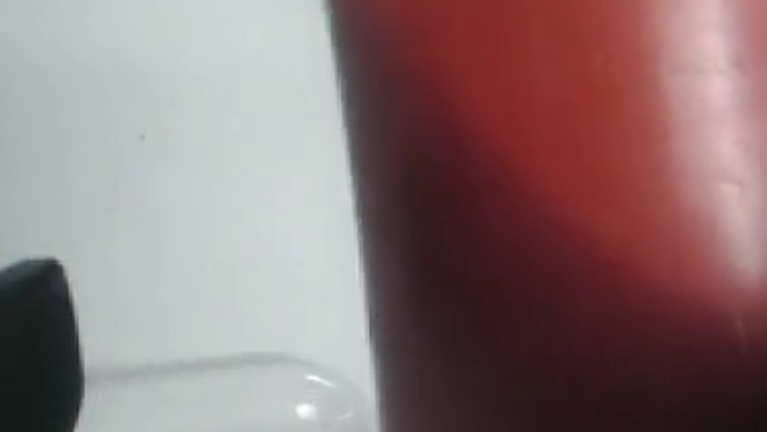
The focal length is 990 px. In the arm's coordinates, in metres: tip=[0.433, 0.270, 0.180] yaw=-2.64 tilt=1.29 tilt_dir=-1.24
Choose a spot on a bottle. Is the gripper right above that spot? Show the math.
Bottle: at (600, 164)
Where the gripper would land: (479, 383)
Gap right in the image ≈ -0.011 m (as if seen from straight overhead; perspective puts the point's pixel right of the landing spot)
Gap up in the image ≈ -0.003 m
Image right, in the arm's axes = (cos(yaw), sin(yaw)) = (cos(-2.64), sin(-2.64)) = (-0.877, -0.481)
Image up, in the arm's axes = (-sin(yaw), cos(yaw)) = (0.481, -0.877)
Move = gap right × image right + gap up × image up = -0.011 × (-0.877, -0.481) + (-0.003) × (0.481, -0.877) = (0.008, 0.008) m
New position = tip + move = (0.433, 0.270) + (0.008, 0.008) = (0.441, 0.278) m
Length of the move = √(0.008² + 0.008²) = 0.011 m
Lined up (within 0.02 m)? 0.011 < 0.02, so yes
